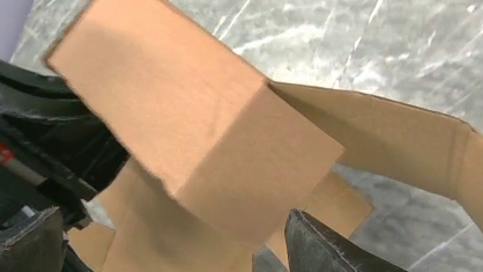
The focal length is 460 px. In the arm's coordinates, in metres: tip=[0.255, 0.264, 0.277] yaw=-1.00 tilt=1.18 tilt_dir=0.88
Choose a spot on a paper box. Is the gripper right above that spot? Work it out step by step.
Paper box: at (233, 148)
Spot straight below the gripper: (228, 225)
Error right in the image ≈ 0.008 m
Error up in the image ≈ 0.028 m
Image right, in the arm's axes = (cos(yaw), sin(yaw)) = (cos(-1.00), sin(-1.00)) = (0.540, -0.841)
Image up, in the arm's axes = (-sin(yaw), cos(yaw)) = (0.841, 0.540)
Move = error right × image right + error up × image up = 0.008 × (0.540, -0.841) + 0.028 × (0.841, 0.540) = (0.028, 0.008) m
Target = tip + move = (0.255, 0.264) + (0.028, 0.008) = (0.283, 0.272) m
Distance to move = √(0.028² + 0.008²) = 0.029 m
Lined up (within 0.02 m)? 0.029 ≥ 0.02, so no
